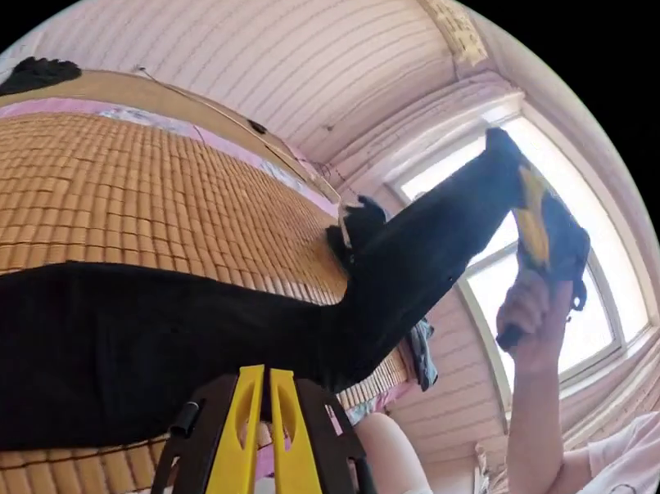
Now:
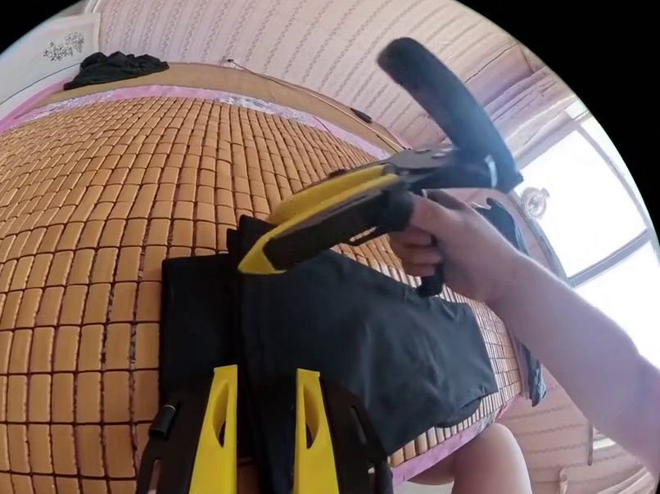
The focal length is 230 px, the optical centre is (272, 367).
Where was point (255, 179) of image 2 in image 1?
[88, 194]
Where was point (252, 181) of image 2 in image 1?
[85, 196]
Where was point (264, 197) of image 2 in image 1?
[89, 211]
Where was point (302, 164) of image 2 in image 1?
[150, 174]
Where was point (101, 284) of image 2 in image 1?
out of view
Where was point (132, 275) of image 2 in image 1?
out of view
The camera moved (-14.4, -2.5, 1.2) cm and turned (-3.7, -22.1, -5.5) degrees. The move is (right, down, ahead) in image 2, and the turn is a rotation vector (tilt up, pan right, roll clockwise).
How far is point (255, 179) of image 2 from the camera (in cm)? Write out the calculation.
In image 1: (88, 194)
Lens distortion: too large to triangulate
Depth ≈ 31.1 cm
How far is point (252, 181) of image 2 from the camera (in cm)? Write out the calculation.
In image 1: (85, 196)
Lens distortion: too large to triangulate
Depth ≈ 30.7 cm
